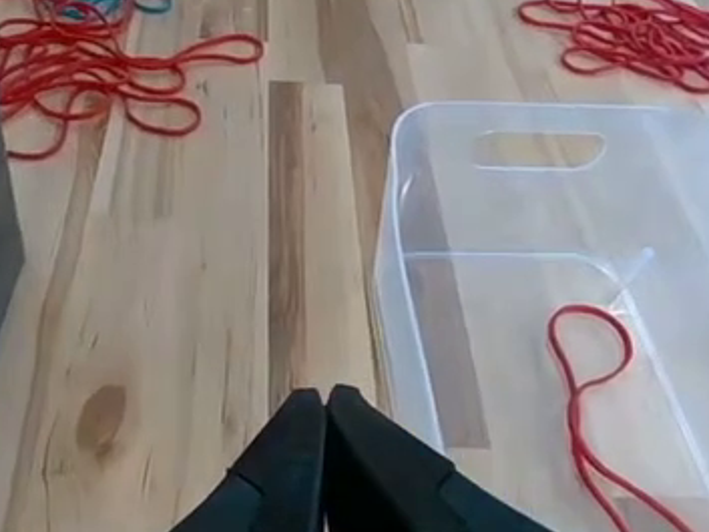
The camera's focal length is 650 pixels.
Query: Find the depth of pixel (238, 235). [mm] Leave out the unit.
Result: 309
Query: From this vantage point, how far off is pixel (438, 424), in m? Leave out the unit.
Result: 0.264
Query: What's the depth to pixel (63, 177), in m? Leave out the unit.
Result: 0.314
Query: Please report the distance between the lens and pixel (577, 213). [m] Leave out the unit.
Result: 0.356
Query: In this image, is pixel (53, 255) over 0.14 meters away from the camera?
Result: Yep
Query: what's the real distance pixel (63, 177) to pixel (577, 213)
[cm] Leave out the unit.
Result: 26.3
